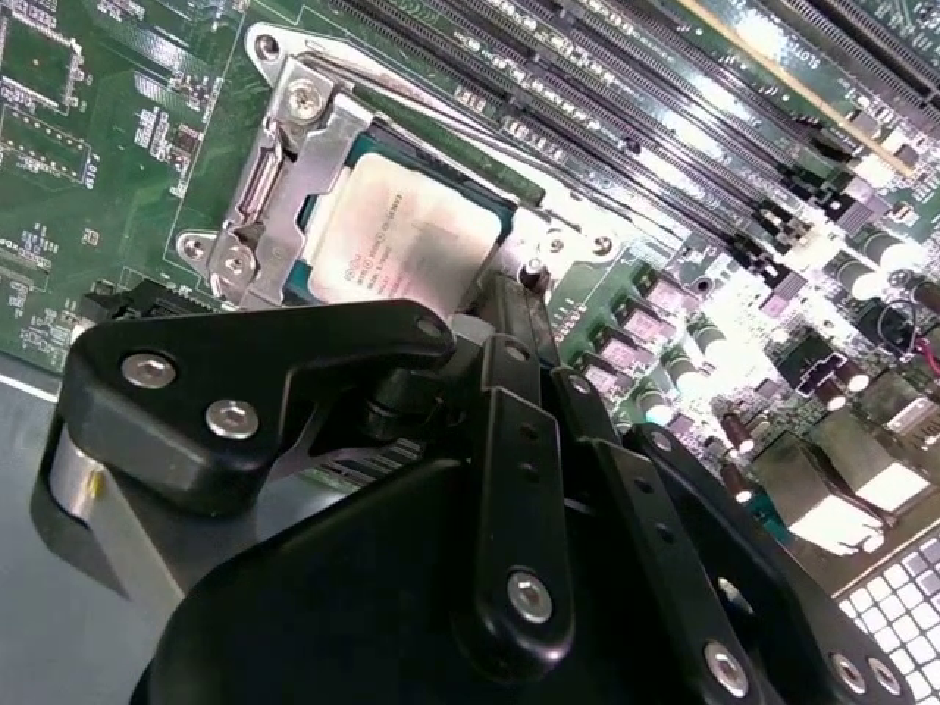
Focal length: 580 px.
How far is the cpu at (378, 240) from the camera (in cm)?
14.8
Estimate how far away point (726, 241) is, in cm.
15.4
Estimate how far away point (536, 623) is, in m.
0.06
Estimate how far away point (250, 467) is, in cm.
7.1
